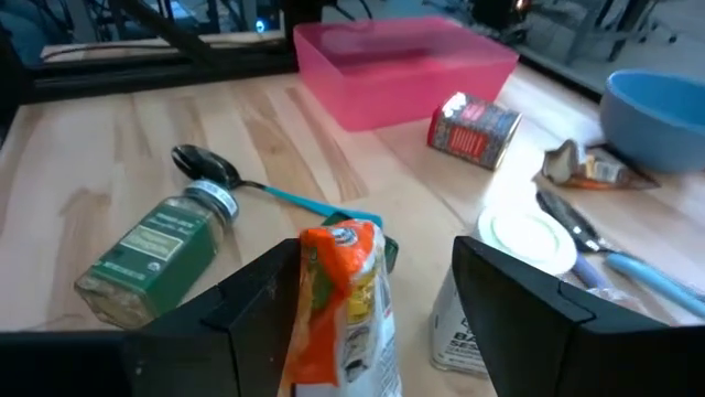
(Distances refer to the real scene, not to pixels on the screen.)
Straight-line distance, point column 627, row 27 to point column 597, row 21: 14.9 in.
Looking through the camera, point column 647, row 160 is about 15.2 in away.
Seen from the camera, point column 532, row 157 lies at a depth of 16.0 in.
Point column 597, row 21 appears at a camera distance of 119.3 in.
